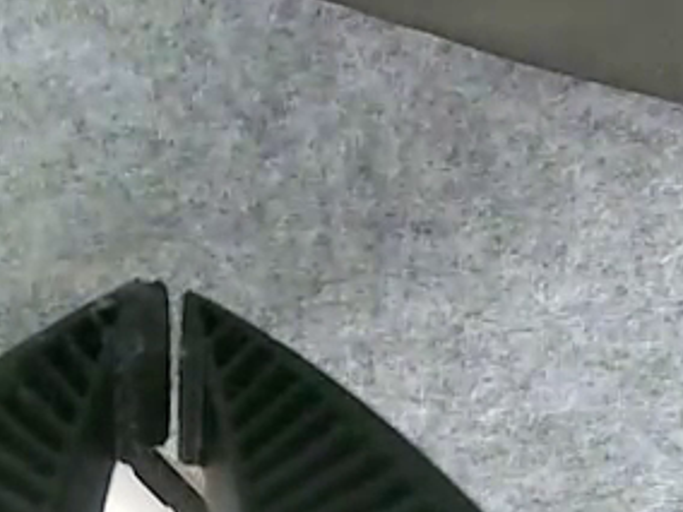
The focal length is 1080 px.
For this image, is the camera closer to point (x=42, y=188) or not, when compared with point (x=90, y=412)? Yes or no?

no

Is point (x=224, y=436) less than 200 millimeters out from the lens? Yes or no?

yes

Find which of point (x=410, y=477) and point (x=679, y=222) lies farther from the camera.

point (x=679, y=222)

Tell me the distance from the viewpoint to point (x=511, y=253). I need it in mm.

around 233 millimeters

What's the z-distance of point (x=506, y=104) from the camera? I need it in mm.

around 215 millimeters

